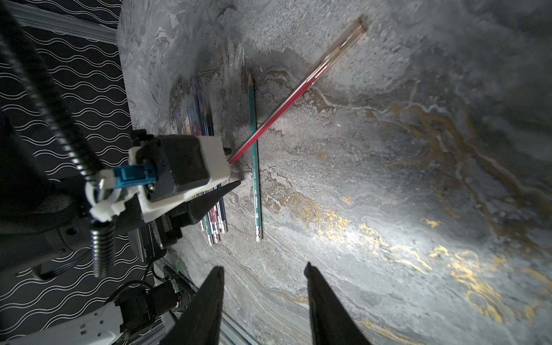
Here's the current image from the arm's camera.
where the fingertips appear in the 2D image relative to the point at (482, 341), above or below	above
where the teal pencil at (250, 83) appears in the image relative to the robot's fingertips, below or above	above
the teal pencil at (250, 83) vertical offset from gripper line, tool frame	up 0.071 m
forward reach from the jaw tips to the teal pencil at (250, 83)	0.167 m
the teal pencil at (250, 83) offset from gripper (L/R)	left 0.021 m
